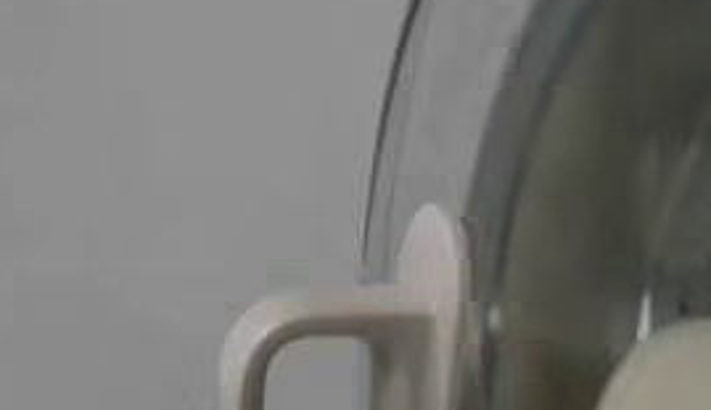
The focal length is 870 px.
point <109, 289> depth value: 0.494 m
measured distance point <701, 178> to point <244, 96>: 0.262 m
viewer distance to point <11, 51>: 0.473 m
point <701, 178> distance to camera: 0.321 m
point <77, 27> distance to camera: 0.480 m
